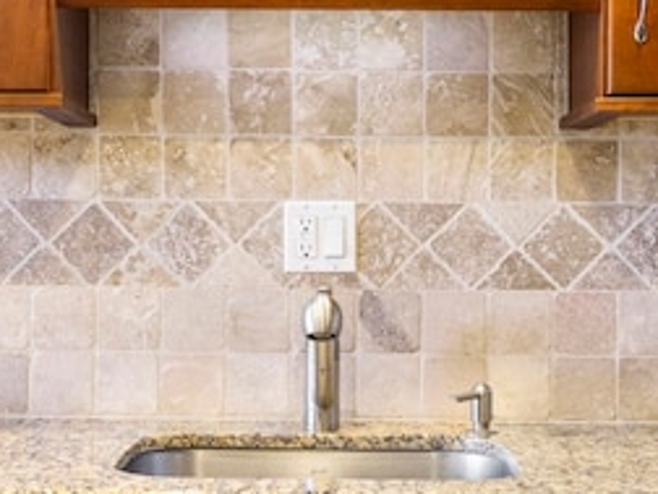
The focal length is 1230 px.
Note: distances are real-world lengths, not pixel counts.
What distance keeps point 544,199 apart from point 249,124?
52 centimetres

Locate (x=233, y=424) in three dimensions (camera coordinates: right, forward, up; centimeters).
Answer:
(-16, 209, -30)

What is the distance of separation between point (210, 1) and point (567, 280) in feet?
2.52

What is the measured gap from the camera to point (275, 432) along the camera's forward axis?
79.9 inches

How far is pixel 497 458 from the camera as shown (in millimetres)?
1942

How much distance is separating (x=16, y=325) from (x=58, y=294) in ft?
0.30

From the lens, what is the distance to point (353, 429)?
2.04 metres

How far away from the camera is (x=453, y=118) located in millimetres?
2119

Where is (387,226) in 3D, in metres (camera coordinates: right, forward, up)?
(0.10, 2.12, 0.04)

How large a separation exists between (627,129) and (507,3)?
14.9 inches

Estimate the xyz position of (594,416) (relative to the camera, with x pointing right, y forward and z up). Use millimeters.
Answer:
(458, 2117, -294)

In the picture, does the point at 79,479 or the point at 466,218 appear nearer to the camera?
the point at 79,479

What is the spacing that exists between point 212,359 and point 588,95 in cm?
76

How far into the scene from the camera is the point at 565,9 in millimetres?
1897

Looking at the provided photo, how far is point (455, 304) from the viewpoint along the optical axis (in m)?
2.11

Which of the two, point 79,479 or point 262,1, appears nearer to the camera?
point 79,479

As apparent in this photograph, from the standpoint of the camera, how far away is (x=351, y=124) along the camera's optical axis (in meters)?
2.12

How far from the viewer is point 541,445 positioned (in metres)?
1.89

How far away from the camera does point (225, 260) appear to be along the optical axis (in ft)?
6.95

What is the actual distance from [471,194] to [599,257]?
0.25m
